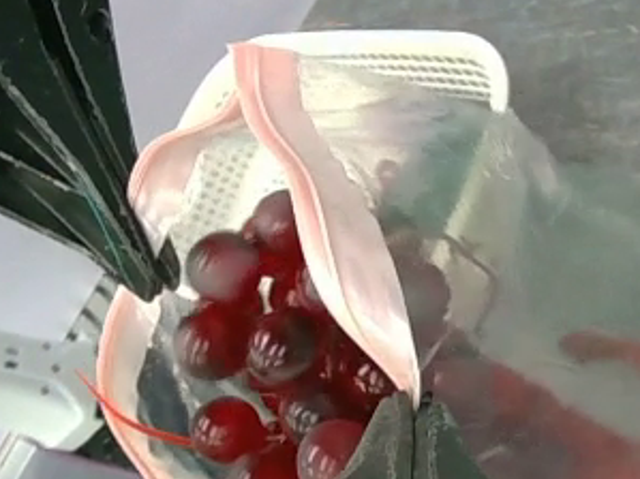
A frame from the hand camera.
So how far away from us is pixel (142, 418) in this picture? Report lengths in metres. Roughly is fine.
Approx. 0.26 metres.

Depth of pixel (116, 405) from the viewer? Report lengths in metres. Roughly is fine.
Approx. 0.27 metres.

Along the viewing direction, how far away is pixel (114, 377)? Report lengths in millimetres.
Approx. 273 millimetres.

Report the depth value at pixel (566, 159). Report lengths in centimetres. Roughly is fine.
Approx. 60 centimetres.

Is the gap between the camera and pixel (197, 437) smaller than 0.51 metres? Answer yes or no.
Yes.

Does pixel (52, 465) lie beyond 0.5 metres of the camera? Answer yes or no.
Yes.

